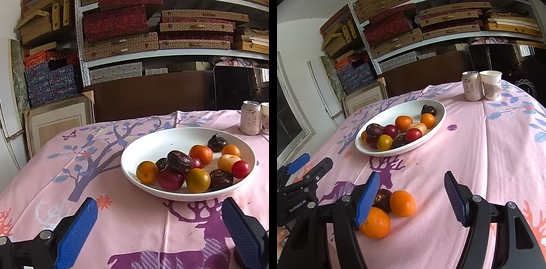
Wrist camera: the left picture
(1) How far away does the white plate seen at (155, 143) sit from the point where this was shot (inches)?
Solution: 16.1 inches
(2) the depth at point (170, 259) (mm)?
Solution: 153 millimetres
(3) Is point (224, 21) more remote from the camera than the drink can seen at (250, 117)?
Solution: Yep
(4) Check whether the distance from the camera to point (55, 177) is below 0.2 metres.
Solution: Nope
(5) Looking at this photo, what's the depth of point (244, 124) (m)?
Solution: 0.415 metres
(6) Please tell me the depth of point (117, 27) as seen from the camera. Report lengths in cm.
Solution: 98.5 centimetres
